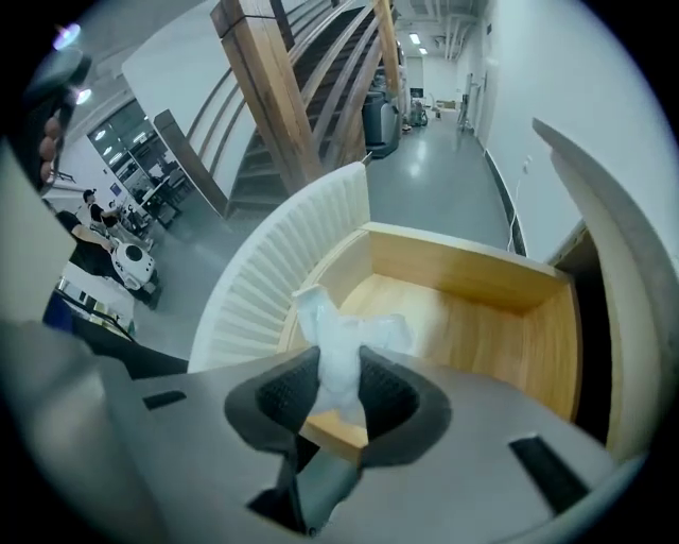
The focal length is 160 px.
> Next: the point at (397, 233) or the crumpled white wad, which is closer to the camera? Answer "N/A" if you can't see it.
crumpled white wad
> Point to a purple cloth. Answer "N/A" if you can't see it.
N/A
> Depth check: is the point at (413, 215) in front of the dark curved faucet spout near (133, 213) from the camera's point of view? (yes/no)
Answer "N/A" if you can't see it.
N/A
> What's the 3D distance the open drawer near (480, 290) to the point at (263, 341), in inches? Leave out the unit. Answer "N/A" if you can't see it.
10.2
